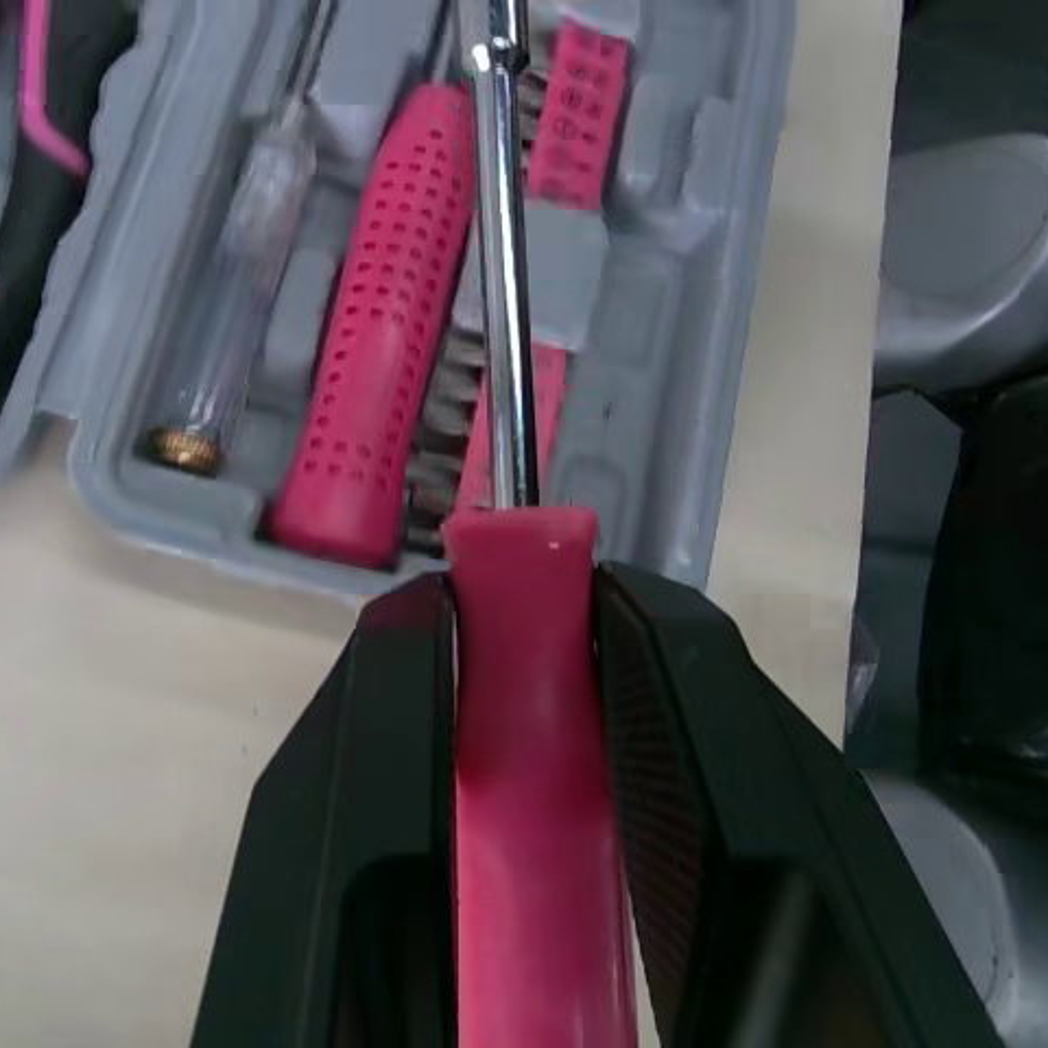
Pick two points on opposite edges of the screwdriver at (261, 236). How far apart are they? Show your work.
Actual size ≈ 1.4 cm
Edge pixels: (225, 224), (291, 246)
Apparent size = sqrt((291 - 225)^2 + (246 - 224)^2) = 70 px
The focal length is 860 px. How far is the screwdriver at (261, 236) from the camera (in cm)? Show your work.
Distance from the camera = focal length * actual size / apparent size = 860 * 1.4 / 70 = 17.2 cm
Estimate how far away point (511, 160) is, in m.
0.10
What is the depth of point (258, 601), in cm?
17.4
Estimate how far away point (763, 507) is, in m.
0.20
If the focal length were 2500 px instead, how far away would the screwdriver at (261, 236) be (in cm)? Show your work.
Distance from the camera = focal length * actual size / apparent size = 2500 * 1.4 / 70 = 50.0 cm
